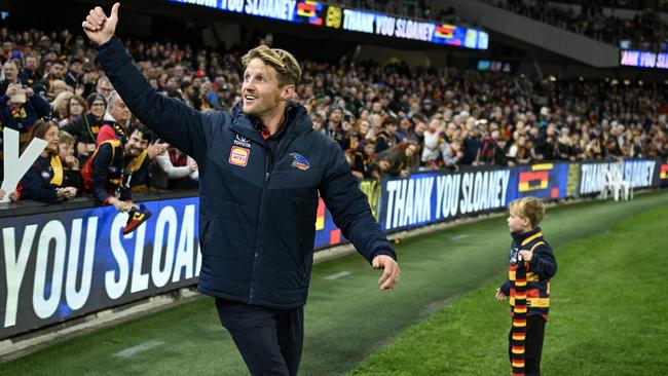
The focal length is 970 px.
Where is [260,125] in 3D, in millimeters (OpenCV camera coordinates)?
(-347, -294, 4590)

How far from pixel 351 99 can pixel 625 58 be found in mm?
29366

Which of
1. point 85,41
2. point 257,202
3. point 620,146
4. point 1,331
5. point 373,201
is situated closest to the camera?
point 257,202

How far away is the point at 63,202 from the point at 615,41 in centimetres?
4693

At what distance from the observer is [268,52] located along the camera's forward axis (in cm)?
450

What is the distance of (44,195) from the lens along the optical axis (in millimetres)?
8422

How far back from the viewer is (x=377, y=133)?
17047 mm

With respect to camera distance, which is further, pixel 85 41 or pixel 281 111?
pixel 85 41

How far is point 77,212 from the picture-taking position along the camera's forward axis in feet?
28.7

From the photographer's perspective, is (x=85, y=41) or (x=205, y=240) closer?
(x=205, y=240)

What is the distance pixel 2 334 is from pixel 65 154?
1.96 metres

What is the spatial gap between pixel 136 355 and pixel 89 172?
76.6 inches

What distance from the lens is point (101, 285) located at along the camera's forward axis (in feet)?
30.1

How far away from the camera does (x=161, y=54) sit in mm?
23438

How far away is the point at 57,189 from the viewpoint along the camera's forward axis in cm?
858

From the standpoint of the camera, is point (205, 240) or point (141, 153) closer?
point (205, 240)

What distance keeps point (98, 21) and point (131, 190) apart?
18.9ft

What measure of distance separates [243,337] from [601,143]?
28410 millimetres

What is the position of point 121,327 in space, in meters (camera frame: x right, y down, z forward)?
(-2.02, 1.33, 9.27)

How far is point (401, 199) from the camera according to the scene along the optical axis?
17188 millimetres

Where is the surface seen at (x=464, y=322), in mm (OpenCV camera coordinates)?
(1371, 1414, 10250)

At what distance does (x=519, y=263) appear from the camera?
262 inches

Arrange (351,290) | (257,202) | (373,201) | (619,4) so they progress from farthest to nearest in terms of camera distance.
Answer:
(619,4) → (373,201) → (351,290) → (257,202)
